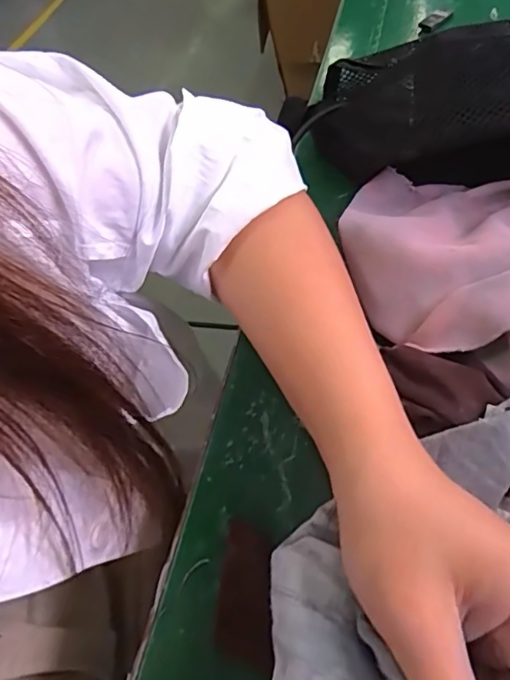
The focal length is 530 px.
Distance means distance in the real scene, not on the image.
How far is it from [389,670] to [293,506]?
0.099 m

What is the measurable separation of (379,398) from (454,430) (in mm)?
41

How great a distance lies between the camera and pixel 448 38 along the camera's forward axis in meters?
0.295

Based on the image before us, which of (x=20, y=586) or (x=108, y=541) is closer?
(x=20, y=586)

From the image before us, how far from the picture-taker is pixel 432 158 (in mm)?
304

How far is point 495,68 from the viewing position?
0.276 meters

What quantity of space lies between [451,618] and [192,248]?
0.203 meters

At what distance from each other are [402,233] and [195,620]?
0.683 feet

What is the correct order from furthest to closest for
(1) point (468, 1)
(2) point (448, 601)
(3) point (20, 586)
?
(1) point (468, 1) > (3) point (20, 586) > (2) point (448, 601)

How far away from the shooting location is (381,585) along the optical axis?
0.187 metres

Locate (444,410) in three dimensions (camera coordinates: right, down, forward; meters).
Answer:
(0.091, 0.030, 0.249)

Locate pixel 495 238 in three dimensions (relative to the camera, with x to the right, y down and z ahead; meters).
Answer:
(0.135, -0.057, 0.271)

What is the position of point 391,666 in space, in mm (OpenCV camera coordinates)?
(46, 96, 186)

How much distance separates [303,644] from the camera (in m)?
0.209

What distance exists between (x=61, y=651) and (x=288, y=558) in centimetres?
19.5

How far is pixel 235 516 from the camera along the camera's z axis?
28.4cm

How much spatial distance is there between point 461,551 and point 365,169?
9.55 inches

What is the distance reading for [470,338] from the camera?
24.9 cm

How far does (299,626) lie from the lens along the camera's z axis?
21.2 cm

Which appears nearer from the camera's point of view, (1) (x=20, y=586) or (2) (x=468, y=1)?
(1) (x=20, y=586)

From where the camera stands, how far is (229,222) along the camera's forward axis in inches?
10.73

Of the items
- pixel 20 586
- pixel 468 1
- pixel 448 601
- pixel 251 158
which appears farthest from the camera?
pixel 468 1
